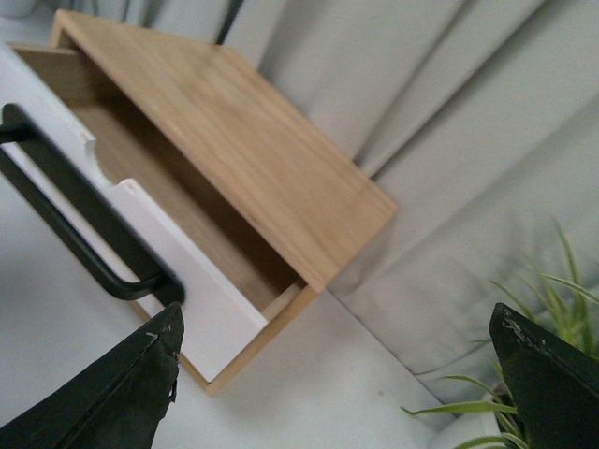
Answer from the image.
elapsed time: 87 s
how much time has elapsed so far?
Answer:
87 seconds have elapsed.
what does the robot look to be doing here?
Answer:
It seems to be reaching toward a wooden box with a black handle, maybe to open or close it.
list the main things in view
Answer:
wooden box with white front, black handle, plant, curtain, gripper fingers
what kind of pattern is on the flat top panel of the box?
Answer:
It has a light brown wood grain pattern.
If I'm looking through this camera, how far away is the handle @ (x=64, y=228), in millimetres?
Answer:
Approx. 240 mm.
